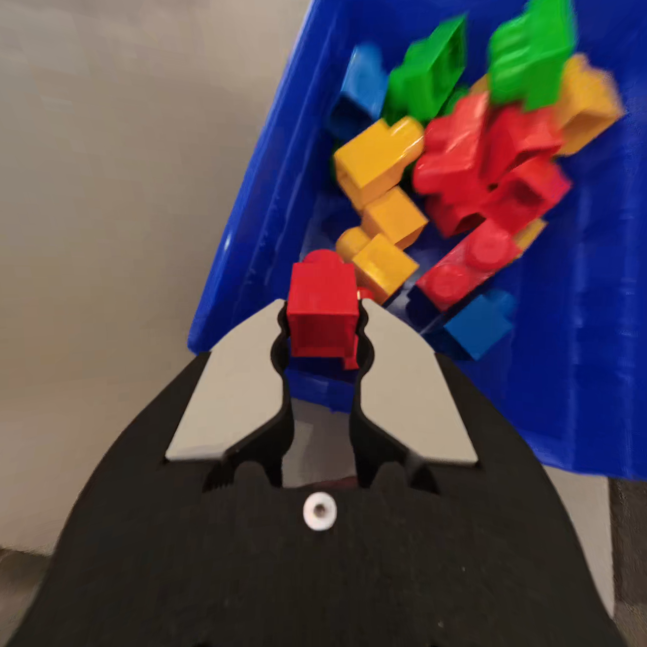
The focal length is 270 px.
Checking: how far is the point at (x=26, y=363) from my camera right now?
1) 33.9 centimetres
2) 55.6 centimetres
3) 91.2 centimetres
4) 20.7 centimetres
4
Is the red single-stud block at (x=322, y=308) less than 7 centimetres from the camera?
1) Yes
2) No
2
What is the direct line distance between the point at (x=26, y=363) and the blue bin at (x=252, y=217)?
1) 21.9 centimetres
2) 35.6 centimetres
1
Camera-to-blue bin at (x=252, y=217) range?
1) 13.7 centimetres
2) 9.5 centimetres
1
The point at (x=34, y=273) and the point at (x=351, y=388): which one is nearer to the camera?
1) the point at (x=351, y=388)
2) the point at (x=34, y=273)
1
